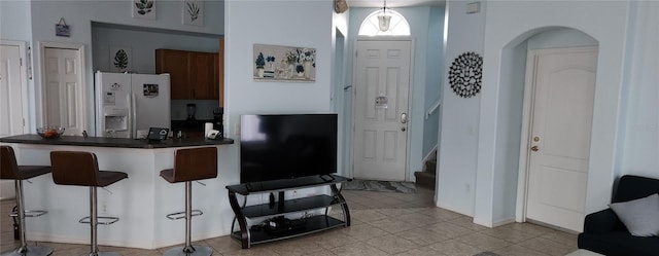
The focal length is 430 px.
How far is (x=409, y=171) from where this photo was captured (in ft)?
23.2

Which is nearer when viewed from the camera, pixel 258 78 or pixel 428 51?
pixel 258 78

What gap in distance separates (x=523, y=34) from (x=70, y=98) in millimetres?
5607

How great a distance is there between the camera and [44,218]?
3.98 m

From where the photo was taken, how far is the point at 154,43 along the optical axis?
680 centimetres

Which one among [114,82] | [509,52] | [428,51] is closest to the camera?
[509,52]

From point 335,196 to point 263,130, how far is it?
3.84 ft

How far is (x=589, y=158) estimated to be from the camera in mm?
3965

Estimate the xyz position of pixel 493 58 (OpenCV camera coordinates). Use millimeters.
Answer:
(1801, -768, 4727)

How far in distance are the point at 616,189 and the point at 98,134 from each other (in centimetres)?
608

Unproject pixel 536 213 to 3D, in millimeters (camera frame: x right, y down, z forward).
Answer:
(2382, 981, 4949)

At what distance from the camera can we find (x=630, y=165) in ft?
12.8

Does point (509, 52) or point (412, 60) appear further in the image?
point (412, 60)

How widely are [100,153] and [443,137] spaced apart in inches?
153

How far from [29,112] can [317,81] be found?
146 inches

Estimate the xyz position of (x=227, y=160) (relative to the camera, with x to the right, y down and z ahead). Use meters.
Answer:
(-1.02, 0.33, 4.28)

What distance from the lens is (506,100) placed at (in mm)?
4777

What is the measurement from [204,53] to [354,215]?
374cm

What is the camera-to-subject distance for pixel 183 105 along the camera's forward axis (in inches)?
287

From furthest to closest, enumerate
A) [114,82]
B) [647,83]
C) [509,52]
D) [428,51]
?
1. [428,51]
2. [114,82]
3. [509,52]
4. [647,83]

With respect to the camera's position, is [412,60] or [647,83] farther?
[412,60]

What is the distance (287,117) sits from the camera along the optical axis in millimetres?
4234

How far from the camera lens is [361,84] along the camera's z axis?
7074mm
